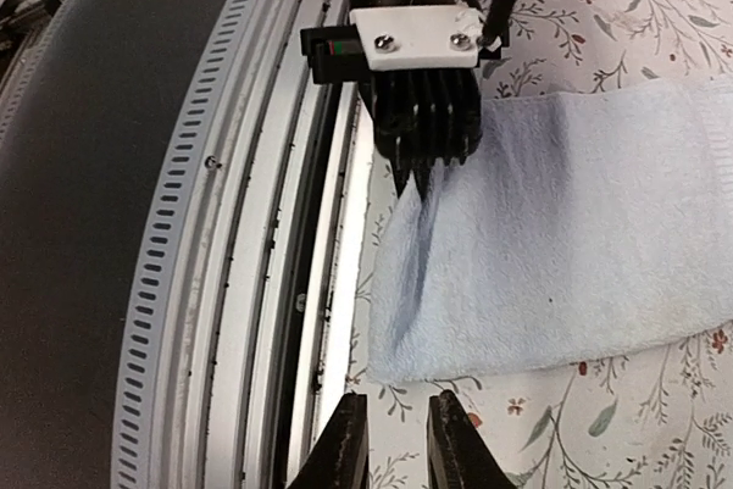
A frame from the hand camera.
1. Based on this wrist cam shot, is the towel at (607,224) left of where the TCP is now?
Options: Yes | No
No
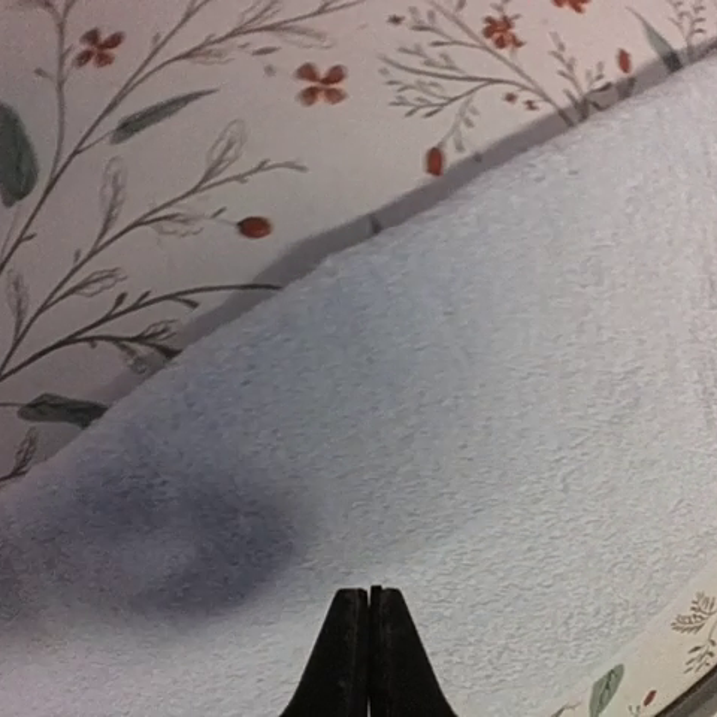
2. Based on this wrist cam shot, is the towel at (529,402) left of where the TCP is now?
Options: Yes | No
No
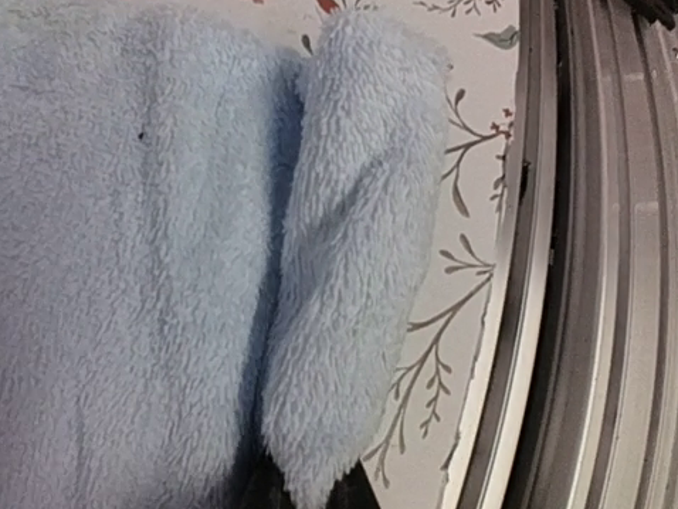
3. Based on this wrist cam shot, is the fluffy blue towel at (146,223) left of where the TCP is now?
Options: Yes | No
Yes
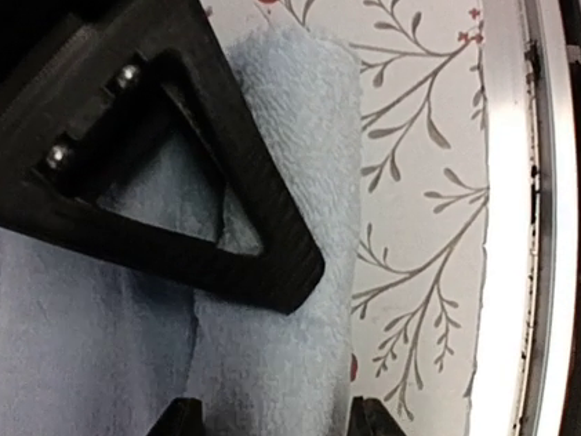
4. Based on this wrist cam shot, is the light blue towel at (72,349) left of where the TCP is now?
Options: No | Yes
Yes
